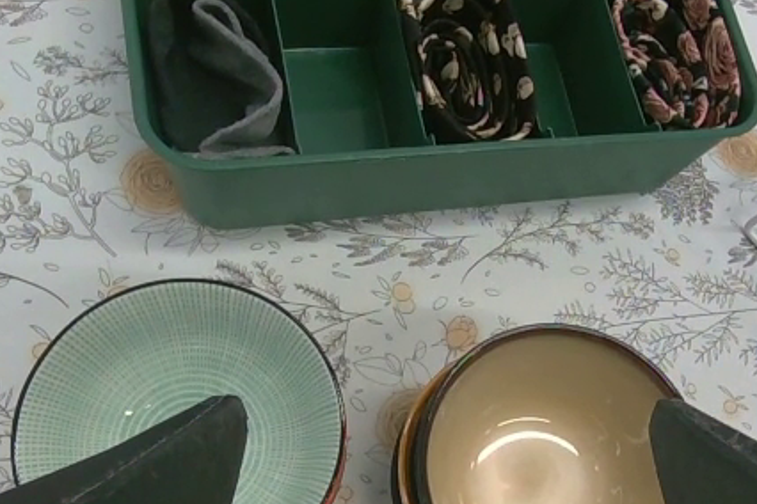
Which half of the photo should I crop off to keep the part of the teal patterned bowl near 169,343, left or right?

Right

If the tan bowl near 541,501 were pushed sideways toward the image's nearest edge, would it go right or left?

Right

